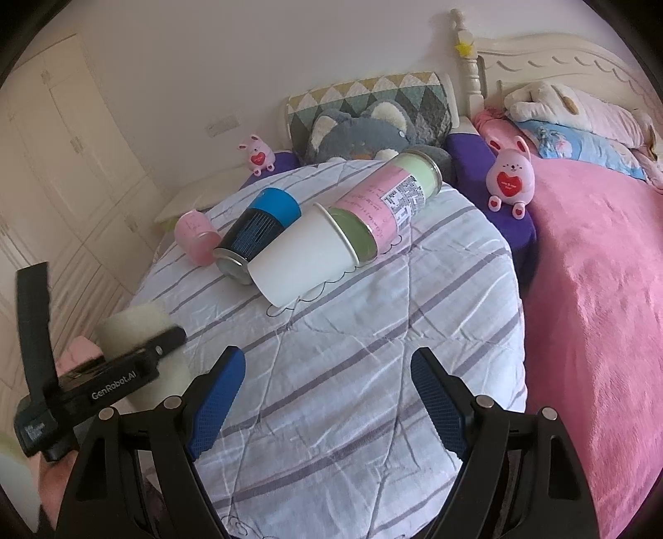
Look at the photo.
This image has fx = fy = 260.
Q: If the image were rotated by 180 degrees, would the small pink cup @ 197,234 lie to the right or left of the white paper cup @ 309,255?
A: right
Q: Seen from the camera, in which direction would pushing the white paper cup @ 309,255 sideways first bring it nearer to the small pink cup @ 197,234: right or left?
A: left
